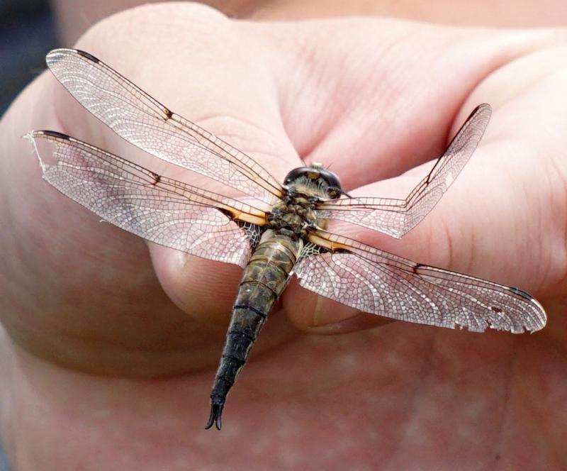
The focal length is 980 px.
<question>what depth is the dragonfly at pixel [266, 219] at
I need it in inches. Answer in JSON.</question>
<answer>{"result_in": 5.1}</answer>
<question>Answer this for the image: the spot at pixel [192, 360] closer to the camera than the spot at pixel [525, 308]? Answer in JSON.</question>
<answer>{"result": false}</answer>
<question>Can you tell how far the spot at pixel [286, 340] is from the camera? I need it in inches. Answer in JSON.</question>
<answer>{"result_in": 7.0}</answer>
